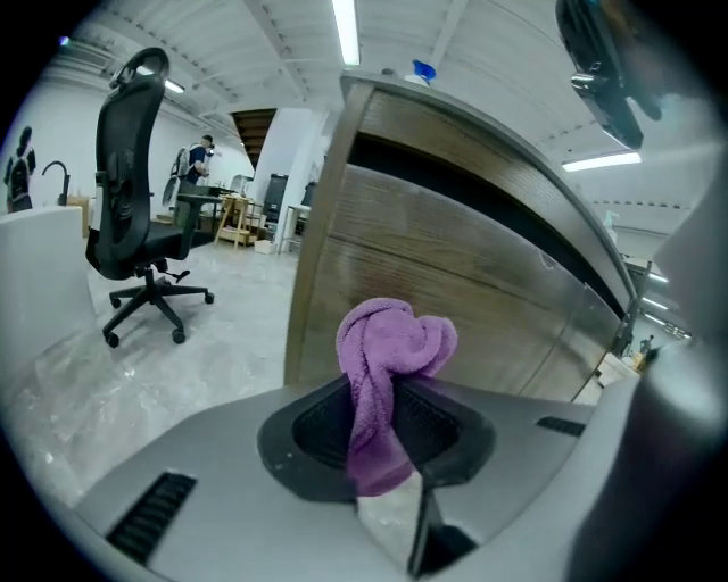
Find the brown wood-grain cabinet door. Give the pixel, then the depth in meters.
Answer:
(455, 263), 0.142 meters

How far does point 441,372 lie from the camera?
18.2 centimetres

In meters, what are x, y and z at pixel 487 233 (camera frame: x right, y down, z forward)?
(0.109, -0.052, 0.134)

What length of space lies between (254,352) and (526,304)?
3.023 feet

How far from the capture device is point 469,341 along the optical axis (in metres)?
0.170

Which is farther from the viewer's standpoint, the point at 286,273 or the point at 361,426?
the point at 286,273

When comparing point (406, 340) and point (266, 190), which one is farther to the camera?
point (266, 190)

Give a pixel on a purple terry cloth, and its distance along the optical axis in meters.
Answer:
(394, 347), 0.088 meters

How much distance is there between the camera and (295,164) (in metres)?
2.216

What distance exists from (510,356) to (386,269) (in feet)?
0.686

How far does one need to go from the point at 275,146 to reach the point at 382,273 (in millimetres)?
3746

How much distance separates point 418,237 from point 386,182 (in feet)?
0.166

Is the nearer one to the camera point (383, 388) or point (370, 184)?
point (383, 388)

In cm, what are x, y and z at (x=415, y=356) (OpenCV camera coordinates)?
(2.5, 3.4, 8.4)

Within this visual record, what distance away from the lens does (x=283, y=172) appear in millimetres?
2581

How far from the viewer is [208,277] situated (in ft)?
3.642

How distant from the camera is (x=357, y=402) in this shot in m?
0.086

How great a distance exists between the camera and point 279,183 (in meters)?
2.613

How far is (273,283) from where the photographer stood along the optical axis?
1.416 metres
